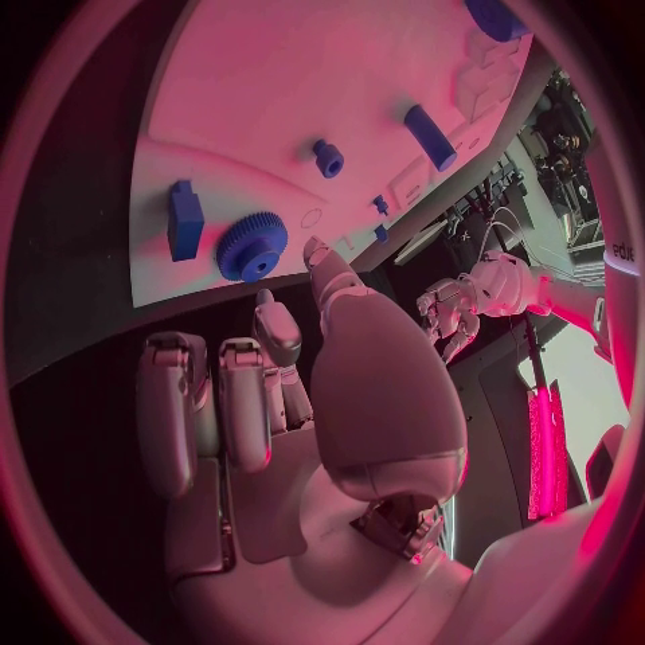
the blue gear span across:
5.6 centimetres
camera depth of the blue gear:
12.1 centimetres
